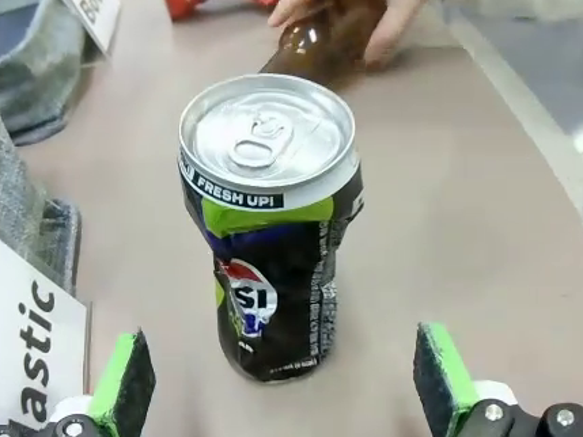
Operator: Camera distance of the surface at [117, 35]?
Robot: 42.7 cm
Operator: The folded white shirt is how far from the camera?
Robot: No folded white shirt in this image
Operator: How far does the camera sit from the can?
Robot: 15.2 cm
